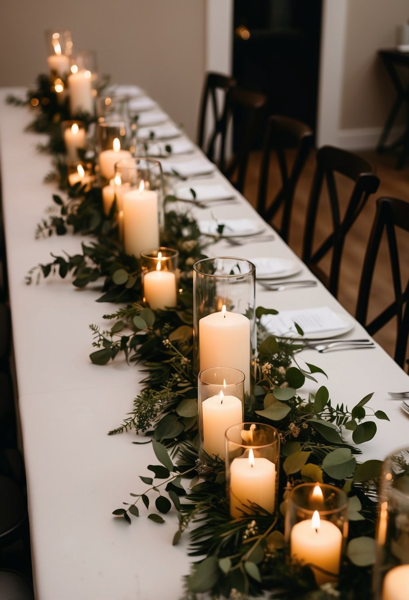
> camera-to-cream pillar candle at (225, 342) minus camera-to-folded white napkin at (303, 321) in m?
Approximately -0.40 m
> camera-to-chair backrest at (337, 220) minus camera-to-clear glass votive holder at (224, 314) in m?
Approximately 1.12 m
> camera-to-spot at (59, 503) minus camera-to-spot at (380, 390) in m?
Approximately -0.30 m
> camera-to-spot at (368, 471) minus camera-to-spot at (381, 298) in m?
Approximately -2.51 m
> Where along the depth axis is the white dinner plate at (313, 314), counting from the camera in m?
Approximately 2.41 m
